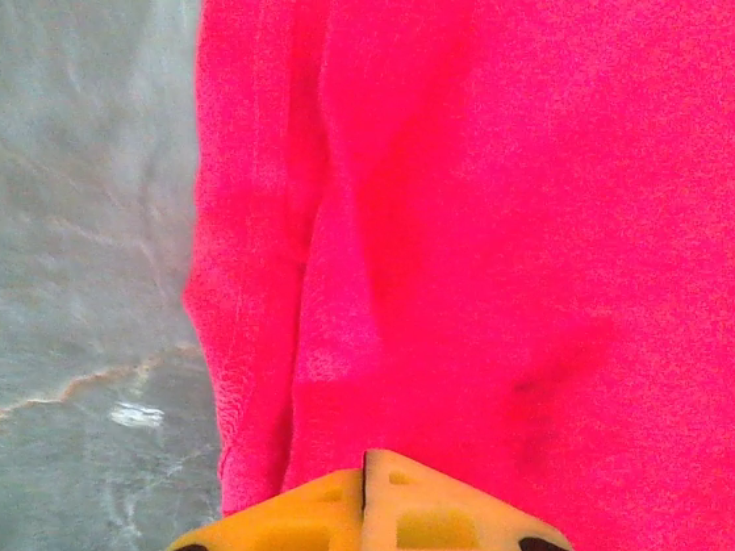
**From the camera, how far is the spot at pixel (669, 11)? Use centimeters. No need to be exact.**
Depth: 14 centimeters.

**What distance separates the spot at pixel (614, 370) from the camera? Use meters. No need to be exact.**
Depth: 0.14 meters.

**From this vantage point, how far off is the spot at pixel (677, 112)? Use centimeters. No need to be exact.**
About 14 centimeters.

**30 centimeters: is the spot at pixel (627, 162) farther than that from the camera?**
No.

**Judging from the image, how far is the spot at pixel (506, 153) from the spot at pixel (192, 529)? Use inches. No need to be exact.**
Looks like 6 inches.

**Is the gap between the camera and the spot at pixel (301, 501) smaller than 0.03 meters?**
No.

